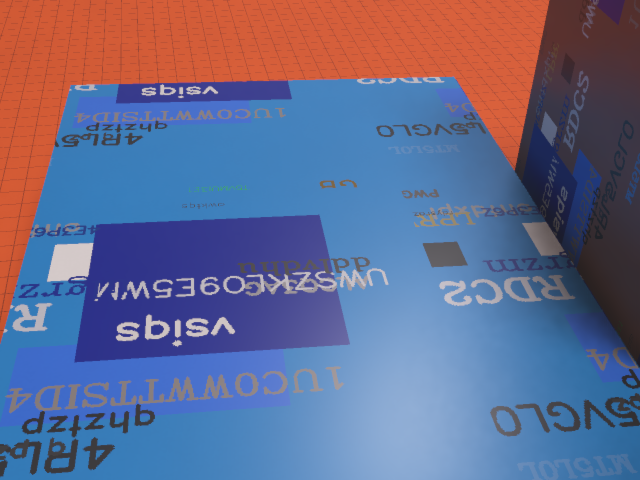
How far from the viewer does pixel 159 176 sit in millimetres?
247

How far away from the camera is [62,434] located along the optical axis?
0.540 ft

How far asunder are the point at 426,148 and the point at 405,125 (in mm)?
17

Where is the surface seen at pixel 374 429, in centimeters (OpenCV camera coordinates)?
(1.1, 3.9, 16.9)

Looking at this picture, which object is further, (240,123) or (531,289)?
(240,123)

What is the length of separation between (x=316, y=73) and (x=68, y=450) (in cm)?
26.5

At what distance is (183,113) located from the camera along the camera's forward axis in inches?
11.10

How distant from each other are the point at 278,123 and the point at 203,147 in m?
0.030

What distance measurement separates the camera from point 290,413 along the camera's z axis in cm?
17.1

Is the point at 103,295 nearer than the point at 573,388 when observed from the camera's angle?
No

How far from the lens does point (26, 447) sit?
16.1 cm

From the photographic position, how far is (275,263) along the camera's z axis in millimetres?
214

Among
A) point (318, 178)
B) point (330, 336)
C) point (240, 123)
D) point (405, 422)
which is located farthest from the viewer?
point (240, 123)

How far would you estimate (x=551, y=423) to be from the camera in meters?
0.172

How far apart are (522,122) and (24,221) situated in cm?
21.1

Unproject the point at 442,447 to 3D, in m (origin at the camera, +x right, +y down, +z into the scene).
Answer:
(0.025, 0.042, 0.165)

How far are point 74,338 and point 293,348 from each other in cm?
5.1

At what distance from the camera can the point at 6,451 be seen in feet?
0.527

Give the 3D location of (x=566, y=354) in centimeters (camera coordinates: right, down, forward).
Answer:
(5.8, 2.7, 18.9)

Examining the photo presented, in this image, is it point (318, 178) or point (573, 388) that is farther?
point (318, 178)

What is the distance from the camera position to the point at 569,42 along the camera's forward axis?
22.5cm

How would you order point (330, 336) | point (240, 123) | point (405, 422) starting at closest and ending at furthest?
1. point (405, 422)
2. point (330, 336)
3. point (240, 123)

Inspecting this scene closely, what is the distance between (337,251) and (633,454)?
90 mm
